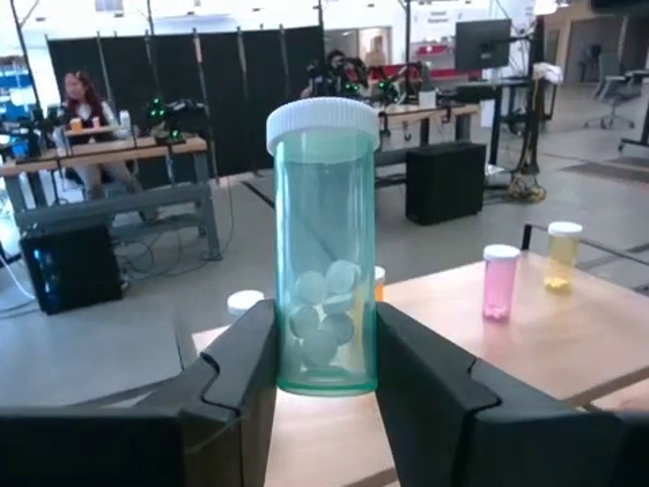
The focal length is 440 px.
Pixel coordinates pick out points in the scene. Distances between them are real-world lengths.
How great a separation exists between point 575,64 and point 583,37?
300 millimetres

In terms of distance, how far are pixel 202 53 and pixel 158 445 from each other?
5.10m

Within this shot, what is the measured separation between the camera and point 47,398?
1.79 metres

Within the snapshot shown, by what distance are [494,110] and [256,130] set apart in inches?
97.67

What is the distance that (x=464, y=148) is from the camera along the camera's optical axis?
3282mm

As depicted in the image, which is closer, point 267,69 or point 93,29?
point 93,29

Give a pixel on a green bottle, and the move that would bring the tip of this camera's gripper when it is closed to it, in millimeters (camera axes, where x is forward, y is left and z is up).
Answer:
[325,257], offset (-11, 2, 17)

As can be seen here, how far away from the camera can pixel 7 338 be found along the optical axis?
226.9 centimetres

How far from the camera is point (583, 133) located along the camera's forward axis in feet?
18.28

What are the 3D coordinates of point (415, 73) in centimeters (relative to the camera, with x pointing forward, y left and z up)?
(394.9, -79.9, 150.2)

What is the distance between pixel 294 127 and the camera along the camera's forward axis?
0.331ft

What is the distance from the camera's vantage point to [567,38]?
5.48 metres

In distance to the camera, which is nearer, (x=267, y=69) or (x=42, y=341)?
(x=42, y=341)

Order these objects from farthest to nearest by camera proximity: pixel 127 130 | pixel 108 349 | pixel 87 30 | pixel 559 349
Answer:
pixel 87 30 > pixel 127 130 > pixel 108 349 > pixel 559 349

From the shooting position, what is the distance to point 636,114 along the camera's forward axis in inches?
204.19

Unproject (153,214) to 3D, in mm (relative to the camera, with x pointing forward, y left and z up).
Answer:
(3352, 1347, 229)

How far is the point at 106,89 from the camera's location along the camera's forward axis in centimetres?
354.9

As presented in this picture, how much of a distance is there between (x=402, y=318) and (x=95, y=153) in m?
3.05
